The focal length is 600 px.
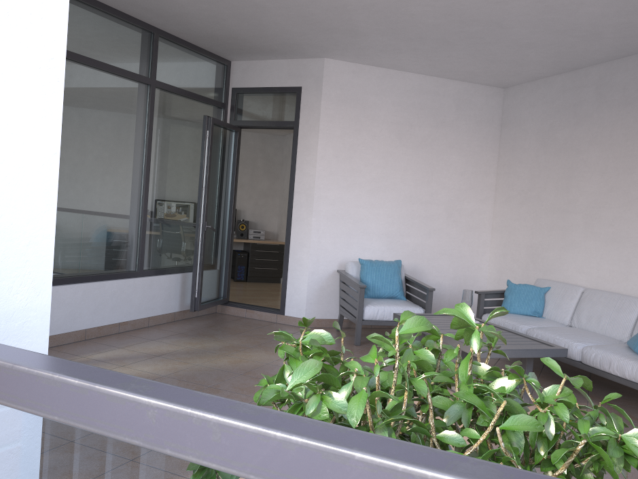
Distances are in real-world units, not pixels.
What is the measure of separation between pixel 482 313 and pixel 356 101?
8.57 feet

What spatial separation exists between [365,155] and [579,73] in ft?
7.61

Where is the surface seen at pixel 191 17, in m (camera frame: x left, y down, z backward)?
(1.13, -1.97, -5.35)

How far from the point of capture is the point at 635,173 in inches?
209

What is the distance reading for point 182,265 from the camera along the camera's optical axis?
6.49 meters

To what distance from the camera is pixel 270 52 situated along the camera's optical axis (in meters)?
6.33

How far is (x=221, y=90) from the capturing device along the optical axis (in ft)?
22.4

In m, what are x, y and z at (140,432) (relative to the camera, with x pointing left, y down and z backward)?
(0.17, 0.19, -0.59)

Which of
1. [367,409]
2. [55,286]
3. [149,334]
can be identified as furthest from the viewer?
[149,334]

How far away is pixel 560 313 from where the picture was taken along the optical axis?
567 centimetres

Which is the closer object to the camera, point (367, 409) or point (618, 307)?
point (367, 409)

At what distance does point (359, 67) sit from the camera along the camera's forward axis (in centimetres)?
653

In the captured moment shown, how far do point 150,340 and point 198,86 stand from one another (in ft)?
8.97

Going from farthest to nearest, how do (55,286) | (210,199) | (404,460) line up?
(210,199)
(55,286)
(404,460)

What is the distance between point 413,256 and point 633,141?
2.58 meters

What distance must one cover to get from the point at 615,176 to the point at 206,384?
4.07 metres

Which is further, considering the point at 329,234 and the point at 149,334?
the point at 329,234

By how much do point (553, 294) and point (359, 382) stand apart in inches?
213

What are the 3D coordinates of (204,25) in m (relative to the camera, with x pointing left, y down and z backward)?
(1.06, -1.98, -5.56)

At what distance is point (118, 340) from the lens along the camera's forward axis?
536cm

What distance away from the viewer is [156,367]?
4619 mm

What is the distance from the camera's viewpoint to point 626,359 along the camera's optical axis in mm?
4338

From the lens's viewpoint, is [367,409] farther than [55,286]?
No
